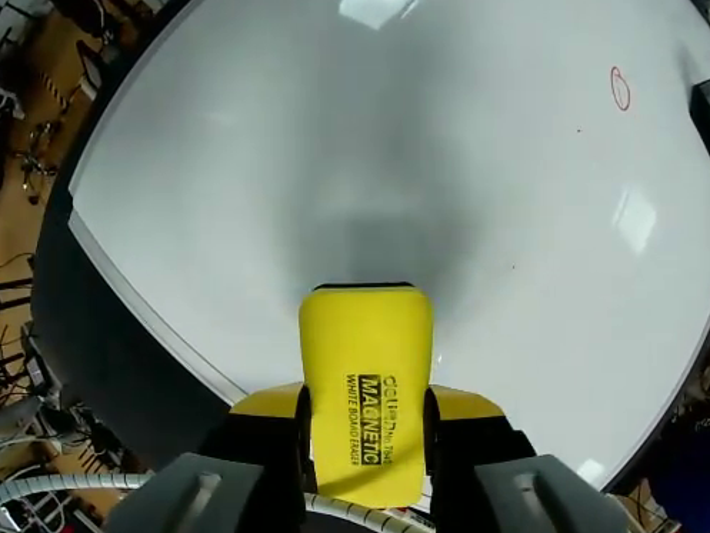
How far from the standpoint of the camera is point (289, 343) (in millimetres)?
165

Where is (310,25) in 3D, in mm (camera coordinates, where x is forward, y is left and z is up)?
(144, 30, 152)

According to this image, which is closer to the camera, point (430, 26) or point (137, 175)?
point (430, 26)

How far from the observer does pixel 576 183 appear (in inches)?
5.70

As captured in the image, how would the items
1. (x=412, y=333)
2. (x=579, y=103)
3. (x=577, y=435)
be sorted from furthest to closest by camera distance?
(x=577, y=435) → (x=579, y=103) → (x=412, y=333)

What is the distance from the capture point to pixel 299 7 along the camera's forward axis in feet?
0.466

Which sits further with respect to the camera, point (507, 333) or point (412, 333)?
point (507, 333)

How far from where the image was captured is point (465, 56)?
5.54 inches

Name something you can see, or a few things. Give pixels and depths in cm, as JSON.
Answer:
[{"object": "yellow rectangular block eraser", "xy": [367, 339], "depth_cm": 9.7}]

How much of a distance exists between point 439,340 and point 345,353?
8.1 cm

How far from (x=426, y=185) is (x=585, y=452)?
26.0cm

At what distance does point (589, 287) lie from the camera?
15.1 centimetres

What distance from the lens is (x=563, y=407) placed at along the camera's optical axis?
0.527 ft

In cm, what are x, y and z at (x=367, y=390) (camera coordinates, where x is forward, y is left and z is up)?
(9.6, -0.4, -4.2)

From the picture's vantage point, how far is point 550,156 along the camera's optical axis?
5.68 inches

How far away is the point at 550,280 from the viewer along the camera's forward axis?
0.153m

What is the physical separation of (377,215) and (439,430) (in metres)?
0.110

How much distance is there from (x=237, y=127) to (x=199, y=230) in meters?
0.065
